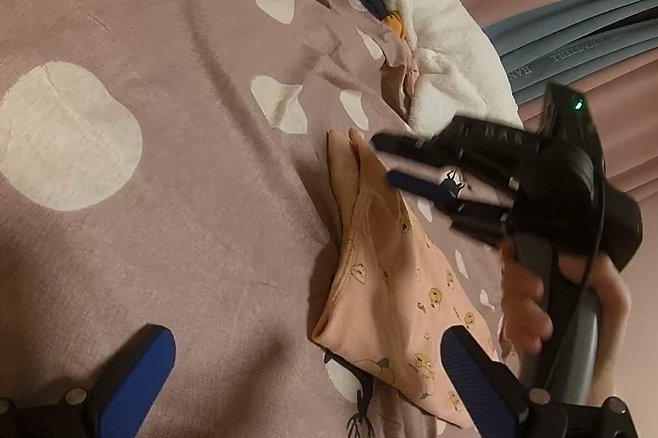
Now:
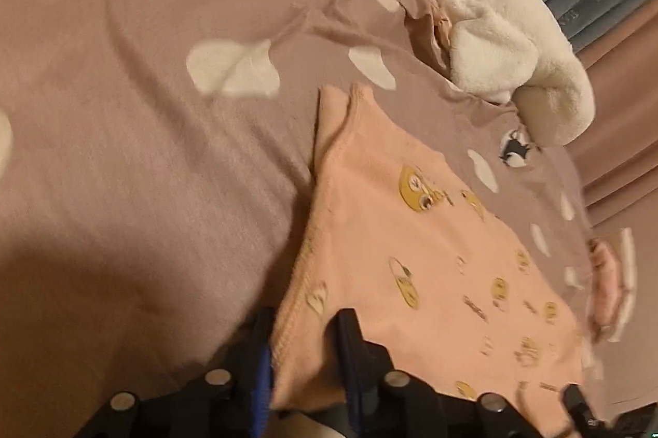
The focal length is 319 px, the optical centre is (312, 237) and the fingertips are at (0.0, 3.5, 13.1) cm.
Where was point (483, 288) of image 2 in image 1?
[425, 293]
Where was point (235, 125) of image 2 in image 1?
[289, 158]
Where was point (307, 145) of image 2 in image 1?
[325, 177]
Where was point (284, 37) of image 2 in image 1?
[304, 79]
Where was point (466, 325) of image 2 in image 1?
[417, 318]
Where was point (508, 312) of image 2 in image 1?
[441, 313]
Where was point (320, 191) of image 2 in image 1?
[347, 213]
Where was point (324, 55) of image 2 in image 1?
[328, 98]
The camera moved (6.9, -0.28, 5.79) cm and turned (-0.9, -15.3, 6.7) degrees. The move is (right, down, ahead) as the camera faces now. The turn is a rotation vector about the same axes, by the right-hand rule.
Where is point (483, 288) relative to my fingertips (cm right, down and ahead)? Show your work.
Match in image 1: (425, 293)
Lens distortion: too large to triangulate
Depth by eye ≈ 20.0 cm
Right of the camera ≈ 12.1 cm
Down from the camera ≈ 3.6 cm
From the fingertips = (right, down, depth) − fingertips = (12.1, 3.6, 20.0) − (0.0, 3.5, 13.1) = (12.1, 0.1, 6.9) cm
Would the fingertips close on that exact spot? no
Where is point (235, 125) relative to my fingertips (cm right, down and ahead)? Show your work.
Match in image 1: (289, 158)
Lens distortion: small
Corrected for the turn = (289, 158) rotated by (0.9, 15.3, -6.7) degrees = (365, 150)
Disparity in x = 365 − 235 = 130 px
Pixels from centre = 365 − 312 = 53 px
Depth = (focal length × move right − pixels from centre × move ahead) / disparity = (319 × 6.9 − 53 × 5.79) / 130 = (2201.1 − 306.87) / 130 = 1894.23 / 130 = 14.6 cm
Right of the camera ≈ -3.7 cm
Down from the camera ≈ -5.4 cm
From the fingertips = (right, down, depth) − fingertips = (-3.7, -5.4, 14.6) − (0.0, 3.5, 13.1) = (-3.7, -8.9, 1.5) cm
Would the fingertips close on that exact spot? no
